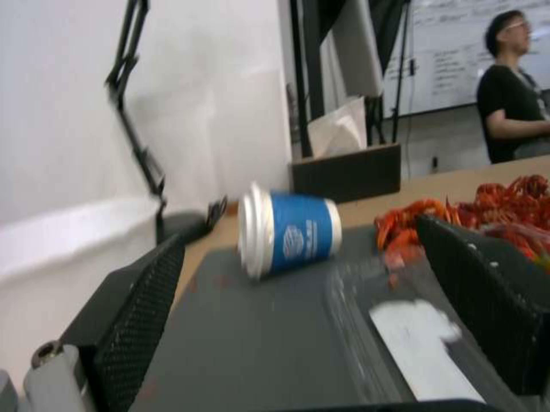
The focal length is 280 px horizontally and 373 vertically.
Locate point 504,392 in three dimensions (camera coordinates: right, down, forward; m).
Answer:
(0.140, 0.084, 0.168)

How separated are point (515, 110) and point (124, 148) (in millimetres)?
2103

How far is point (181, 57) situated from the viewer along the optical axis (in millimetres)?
633

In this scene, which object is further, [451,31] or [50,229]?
[451,31]

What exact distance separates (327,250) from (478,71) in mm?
2587

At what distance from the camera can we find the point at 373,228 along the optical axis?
17.22 inches

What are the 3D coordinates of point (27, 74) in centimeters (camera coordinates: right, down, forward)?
(-56.8, -23.3, 63.7)

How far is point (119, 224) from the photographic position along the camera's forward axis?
1.295ft

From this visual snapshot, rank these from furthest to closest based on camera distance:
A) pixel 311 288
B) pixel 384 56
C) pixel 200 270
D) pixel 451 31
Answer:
pixel 451 31 > pixel 384 56 > pixel 200 270 > pixel 311 288

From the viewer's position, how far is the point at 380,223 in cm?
38.8

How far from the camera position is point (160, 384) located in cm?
22.7

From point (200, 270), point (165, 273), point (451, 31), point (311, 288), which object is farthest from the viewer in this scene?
point (451, 31)

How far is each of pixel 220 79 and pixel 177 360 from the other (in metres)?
0.51

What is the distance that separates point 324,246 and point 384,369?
0.16 m

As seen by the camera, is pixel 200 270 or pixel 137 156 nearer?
pixel 200 270

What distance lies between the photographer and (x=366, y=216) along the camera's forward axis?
50.5 centimetres

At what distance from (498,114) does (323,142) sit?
5.790 ft

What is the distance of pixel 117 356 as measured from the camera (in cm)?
7.4

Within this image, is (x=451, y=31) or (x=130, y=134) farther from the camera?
(x=451, y=31)

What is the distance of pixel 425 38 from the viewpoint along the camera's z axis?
218.3 centimetres

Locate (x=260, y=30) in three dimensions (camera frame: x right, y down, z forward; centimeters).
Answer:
(-3.1, -29.9, 62.2)

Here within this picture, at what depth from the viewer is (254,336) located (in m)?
0.26

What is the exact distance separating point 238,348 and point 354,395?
10.5 cm
